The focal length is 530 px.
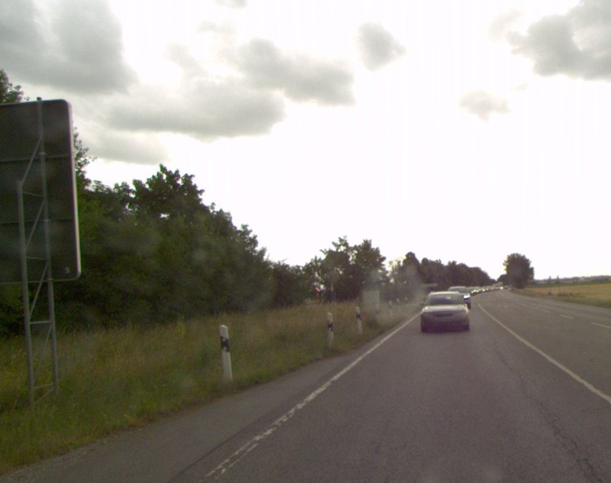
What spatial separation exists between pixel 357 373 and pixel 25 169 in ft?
21.2

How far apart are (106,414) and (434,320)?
38.2 feet

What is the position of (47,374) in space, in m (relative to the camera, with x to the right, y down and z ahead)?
(-4.52, 2.52, 11.14)

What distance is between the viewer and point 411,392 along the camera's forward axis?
8167 mm

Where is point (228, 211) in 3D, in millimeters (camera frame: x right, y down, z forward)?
(-5828, -2387, 49188)

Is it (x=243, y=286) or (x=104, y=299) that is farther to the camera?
(x=243, y=286)

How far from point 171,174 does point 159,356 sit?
3523 cm

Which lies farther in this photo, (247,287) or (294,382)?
(247,287)

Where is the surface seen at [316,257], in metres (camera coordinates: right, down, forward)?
(2.40, 2.43, 80.62)

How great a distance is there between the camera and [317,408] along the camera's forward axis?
25.1ft

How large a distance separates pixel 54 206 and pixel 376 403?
6.10 meters

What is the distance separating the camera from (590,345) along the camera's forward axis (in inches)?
479

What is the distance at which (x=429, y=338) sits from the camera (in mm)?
16648

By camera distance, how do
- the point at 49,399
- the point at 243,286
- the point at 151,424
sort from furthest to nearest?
the point at 243,286 > the point at 49,399 > the point at 151,424

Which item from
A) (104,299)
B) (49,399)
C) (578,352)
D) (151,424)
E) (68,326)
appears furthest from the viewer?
(104,299)

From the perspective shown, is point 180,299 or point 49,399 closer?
point 49,399

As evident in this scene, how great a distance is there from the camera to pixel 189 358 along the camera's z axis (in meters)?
14.1

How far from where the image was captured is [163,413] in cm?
814

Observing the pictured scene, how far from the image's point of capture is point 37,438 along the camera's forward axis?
24.0 feet

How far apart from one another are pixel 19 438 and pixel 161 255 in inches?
789

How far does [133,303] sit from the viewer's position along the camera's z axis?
24.9 m

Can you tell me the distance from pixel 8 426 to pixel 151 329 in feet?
43.1

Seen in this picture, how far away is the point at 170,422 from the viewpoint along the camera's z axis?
784 cm
